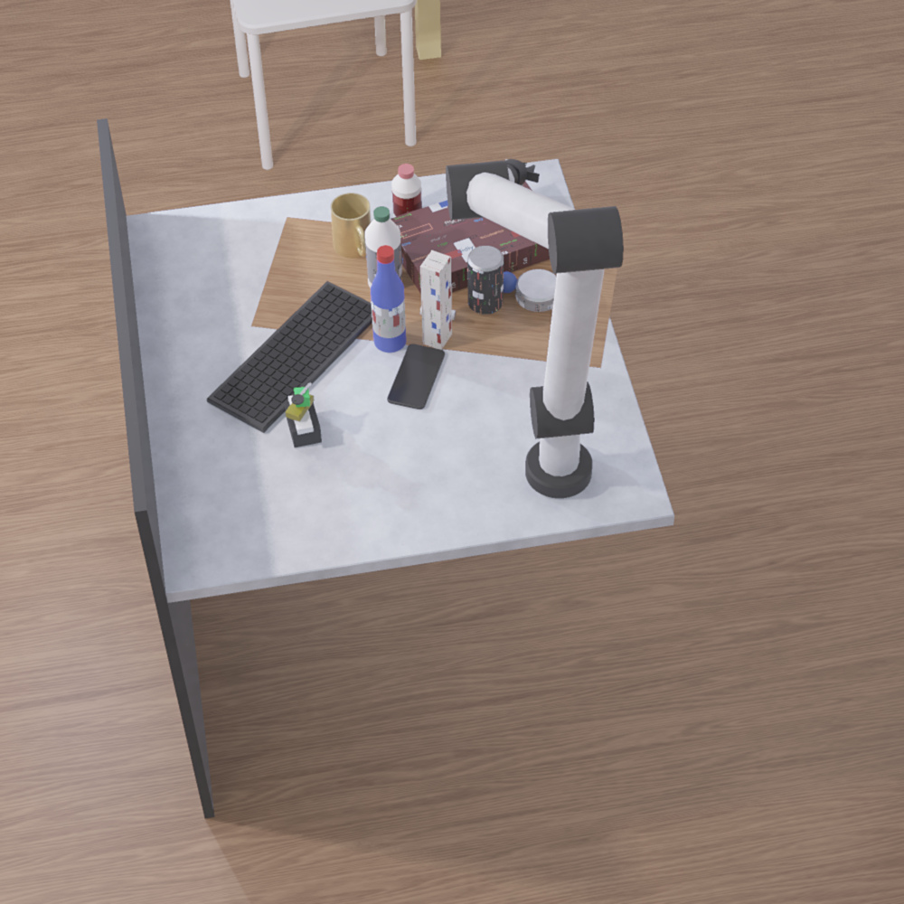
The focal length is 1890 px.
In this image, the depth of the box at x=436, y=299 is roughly 337 cm.
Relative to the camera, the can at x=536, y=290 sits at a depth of 352 cm.
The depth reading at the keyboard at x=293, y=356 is 344 cm.
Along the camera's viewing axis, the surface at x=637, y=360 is 446 cm out.
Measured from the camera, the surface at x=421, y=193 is 366 cm away.
